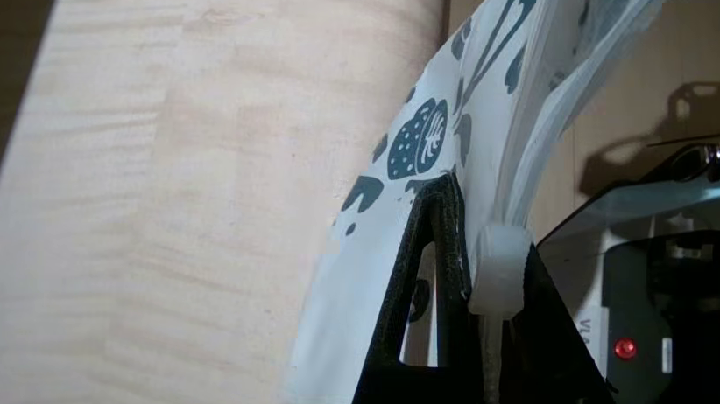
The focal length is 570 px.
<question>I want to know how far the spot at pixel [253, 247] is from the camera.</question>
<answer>26.1 centimeters</answer>
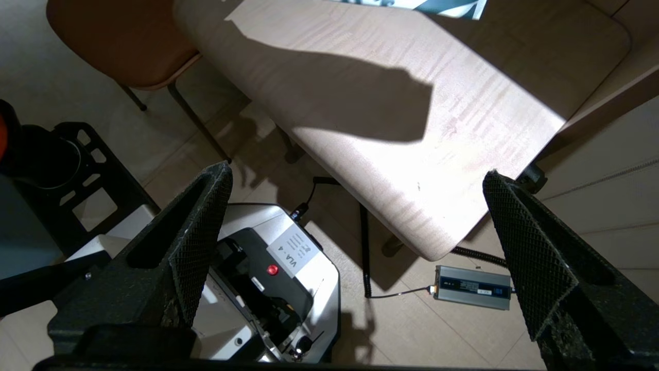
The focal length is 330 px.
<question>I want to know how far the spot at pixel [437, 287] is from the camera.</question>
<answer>103.1 centimeters</answer>
